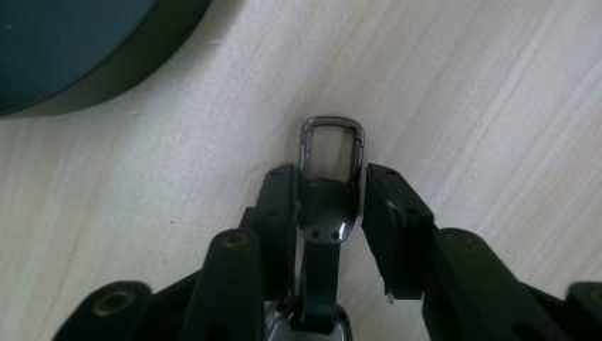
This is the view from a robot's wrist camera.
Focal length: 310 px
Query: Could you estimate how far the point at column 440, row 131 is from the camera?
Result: roughly 0.109 m
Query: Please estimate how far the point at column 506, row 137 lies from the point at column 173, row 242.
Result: roughly 0.127 m
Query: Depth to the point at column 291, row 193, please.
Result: roughly 0.082 m
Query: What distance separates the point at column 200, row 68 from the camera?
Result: roughly 0.099 m
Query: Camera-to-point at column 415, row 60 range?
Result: roughly 0.103 m
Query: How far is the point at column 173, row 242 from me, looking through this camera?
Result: roughly 0.113 m
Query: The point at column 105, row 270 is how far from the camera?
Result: roughly 0.113 m
